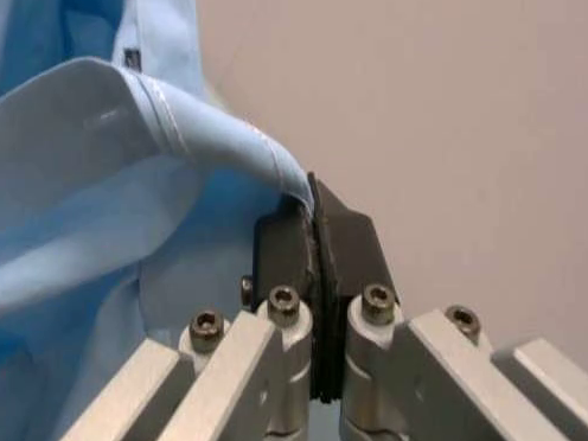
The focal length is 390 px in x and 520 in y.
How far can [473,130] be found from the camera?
534mm

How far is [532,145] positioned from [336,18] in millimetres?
297

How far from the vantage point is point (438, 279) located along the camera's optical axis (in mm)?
569

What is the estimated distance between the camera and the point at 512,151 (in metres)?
0.520

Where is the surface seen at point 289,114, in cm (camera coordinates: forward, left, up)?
(62.6, 0.8, 13.0)

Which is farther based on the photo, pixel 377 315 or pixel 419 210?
pixel 419 210

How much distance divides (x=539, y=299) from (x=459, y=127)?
0.653 feet

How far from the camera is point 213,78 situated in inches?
26.39

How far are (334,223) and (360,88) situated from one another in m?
0.497

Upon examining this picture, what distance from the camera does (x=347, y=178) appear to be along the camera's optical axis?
0.603 m

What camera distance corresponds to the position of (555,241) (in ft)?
1.689

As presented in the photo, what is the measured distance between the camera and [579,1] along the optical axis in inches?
18.78

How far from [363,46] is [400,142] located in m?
0.119

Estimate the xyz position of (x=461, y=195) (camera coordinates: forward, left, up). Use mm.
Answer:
(547, -230, 27)

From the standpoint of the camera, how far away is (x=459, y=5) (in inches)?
20.55

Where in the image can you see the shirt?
(190, 125)
